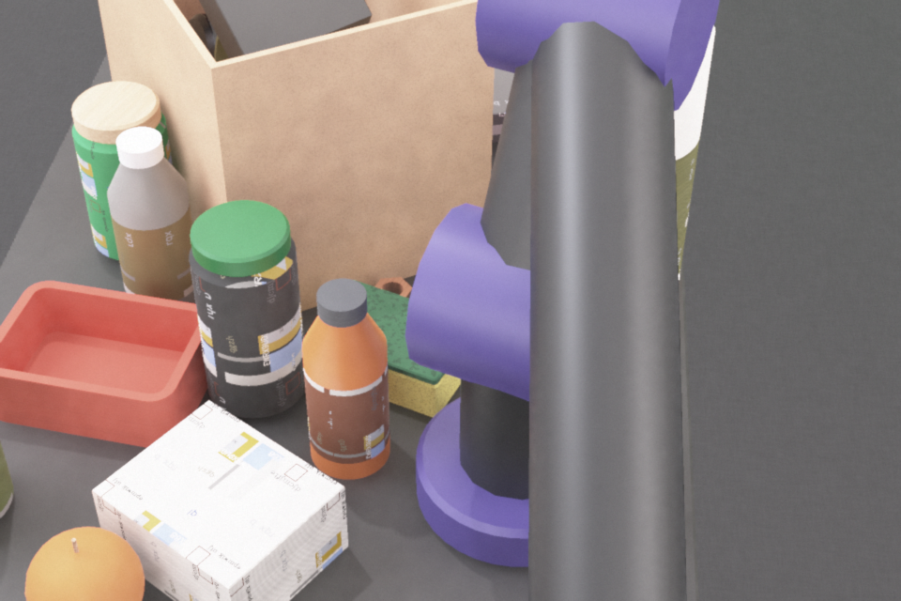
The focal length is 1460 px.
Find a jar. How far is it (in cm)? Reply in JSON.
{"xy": [248, 307], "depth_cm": 90.7}
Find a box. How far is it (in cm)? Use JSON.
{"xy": [224, 513], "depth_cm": 84.6}
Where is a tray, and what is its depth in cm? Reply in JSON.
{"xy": [103, 356], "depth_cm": 102.0}
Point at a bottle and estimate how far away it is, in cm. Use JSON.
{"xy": [346, 384], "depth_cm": 88.3}
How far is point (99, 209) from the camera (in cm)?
106.7
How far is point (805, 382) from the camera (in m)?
2.07
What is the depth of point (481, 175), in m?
1.06
